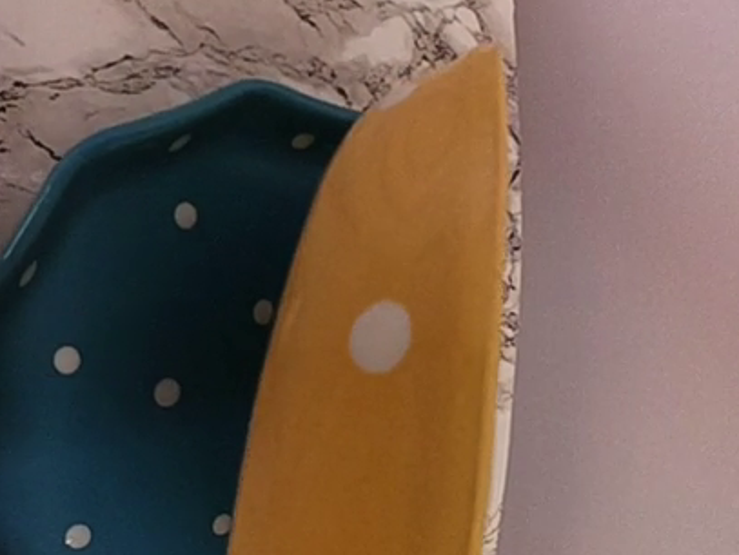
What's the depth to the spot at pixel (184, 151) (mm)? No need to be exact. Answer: 151 millimeters
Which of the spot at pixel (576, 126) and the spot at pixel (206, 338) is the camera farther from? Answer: the spot at pixel (576, 126)
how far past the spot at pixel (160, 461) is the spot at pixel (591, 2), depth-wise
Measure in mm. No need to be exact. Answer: 137 millimeters
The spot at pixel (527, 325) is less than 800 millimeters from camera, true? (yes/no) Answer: yes
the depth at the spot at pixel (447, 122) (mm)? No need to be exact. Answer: 76 millimeters
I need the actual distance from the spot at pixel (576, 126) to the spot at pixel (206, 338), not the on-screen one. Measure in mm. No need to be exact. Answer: 220 millimeters
